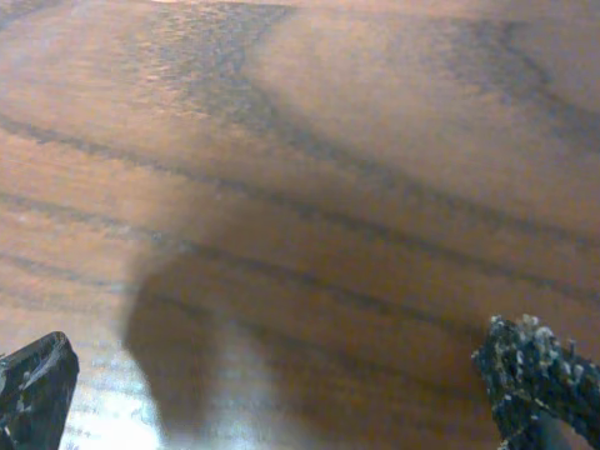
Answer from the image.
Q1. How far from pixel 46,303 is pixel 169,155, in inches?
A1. 2.2

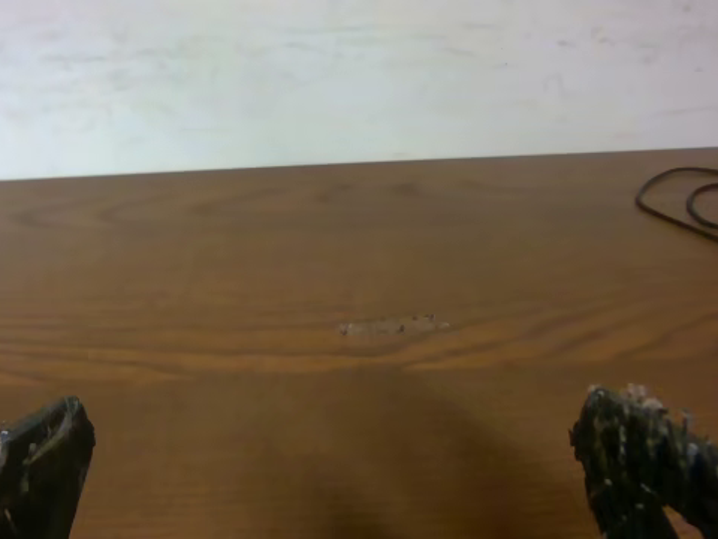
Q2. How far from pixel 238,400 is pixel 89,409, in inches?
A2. 3.8

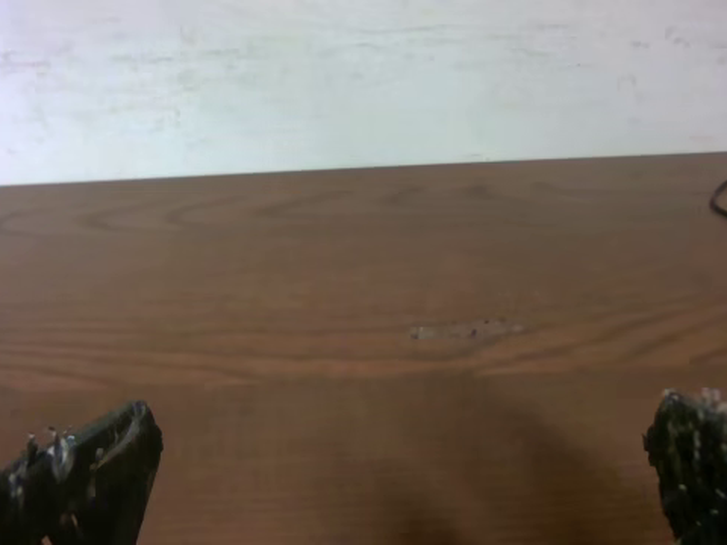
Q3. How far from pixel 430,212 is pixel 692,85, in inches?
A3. 13.5

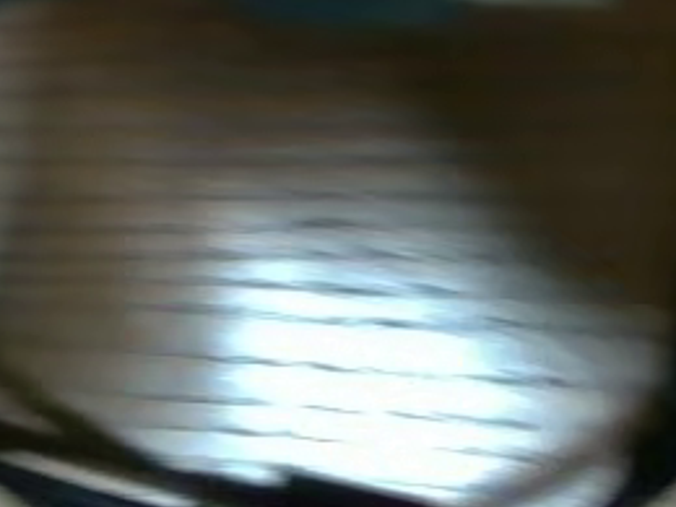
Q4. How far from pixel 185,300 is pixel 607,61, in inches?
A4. 2.0

